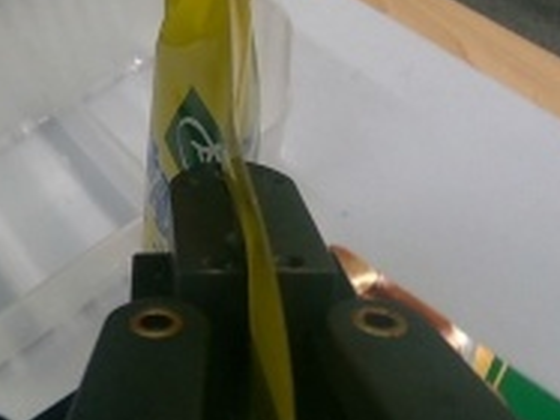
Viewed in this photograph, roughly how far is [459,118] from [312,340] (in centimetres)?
33.1

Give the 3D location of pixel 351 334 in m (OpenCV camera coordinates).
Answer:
(0.007, 0.013, 0.070)

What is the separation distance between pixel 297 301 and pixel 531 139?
329 mm

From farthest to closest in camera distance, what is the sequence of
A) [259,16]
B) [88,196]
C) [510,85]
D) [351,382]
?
[510,85], [88,196], [259,16], [351,382]

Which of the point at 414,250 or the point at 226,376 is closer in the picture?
the point at 226,376

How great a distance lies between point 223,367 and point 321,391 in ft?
0.044

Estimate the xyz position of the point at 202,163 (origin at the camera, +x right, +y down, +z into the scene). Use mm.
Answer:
(-14, -9, 118)

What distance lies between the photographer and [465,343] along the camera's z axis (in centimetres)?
30.6

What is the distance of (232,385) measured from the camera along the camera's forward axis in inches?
3.23

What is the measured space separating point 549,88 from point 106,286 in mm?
294

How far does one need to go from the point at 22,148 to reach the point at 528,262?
0.914 ft

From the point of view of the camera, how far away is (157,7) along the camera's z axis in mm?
393

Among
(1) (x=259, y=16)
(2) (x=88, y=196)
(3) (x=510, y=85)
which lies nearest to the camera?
(1) (x=259, y=16)

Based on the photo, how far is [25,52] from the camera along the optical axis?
0.346m

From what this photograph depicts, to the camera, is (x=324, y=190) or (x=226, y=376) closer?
(x=226, y=376)

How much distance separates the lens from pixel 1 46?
33.3cm

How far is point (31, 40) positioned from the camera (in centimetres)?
34.5

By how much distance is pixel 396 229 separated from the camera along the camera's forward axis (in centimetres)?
34.3

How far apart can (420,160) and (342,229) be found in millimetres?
63

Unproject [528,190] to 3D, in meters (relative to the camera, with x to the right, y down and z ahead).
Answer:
(0.125, -0.011, 0.358)

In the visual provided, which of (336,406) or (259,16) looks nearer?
(336,406)

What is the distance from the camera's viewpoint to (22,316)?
27.2cm

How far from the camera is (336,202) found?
1.155ft
